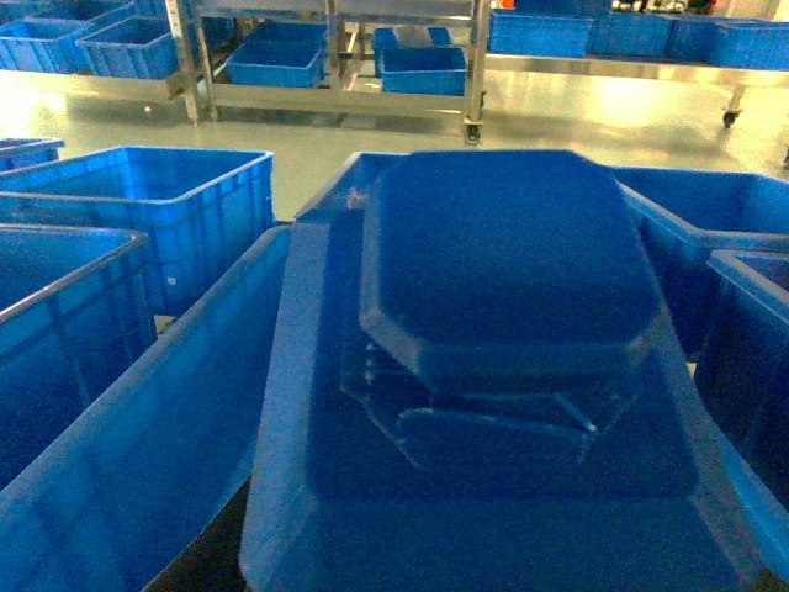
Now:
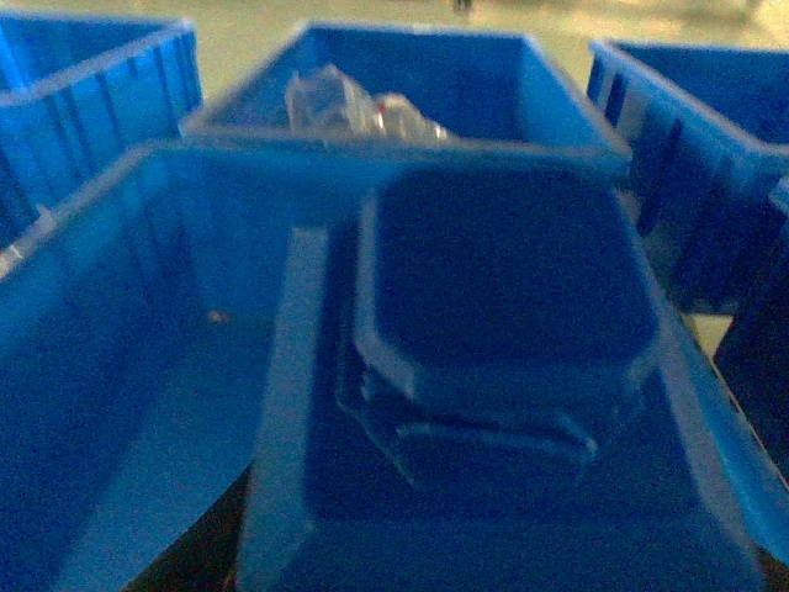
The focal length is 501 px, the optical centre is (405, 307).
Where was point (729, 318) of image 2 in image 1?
[694, 364]
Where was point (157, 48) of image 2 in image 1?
[250, 168]
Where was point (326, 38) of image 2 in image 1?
[373, 163]
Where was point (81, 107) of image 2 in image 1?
[205, 209]
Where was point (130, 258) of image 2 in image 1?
[265, 299]
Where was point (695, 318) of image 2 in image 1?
hidden
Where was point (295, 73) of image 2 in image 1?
[354, 188]
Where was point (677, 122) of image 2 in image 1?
[645, 220]
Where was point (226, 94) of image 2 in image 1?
[317, 199]
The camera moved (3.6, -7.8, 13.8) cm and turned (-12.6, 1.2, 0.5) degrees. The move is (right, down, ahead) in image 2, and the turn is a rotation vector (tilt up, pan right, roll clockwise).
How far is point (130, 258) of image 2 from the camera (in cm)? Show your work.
Match in image 1: (265, 299)
Lens distortion: small
With the camera's turn undone = (265, 299) rotated by (12.6, -1.2, -0.5) degrees = (249, 188)
Parallax in x = 249 - 130 = 119 px
Pixels from centre = 249 - 405 = -156 px
Depth = (focal length * move right - pixels from centre * move ahead) / parallax = (501 * 3.6 - (-156) * 13.8) / 119 = (1803.6 - (-2152.8)) / 119 = 3956.4 / 119 = 33.2 cm
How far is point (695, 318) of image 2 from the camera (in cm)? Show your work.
Match in image 1: hidden, so can't triangulate
Depth ≈ 47.0 cm
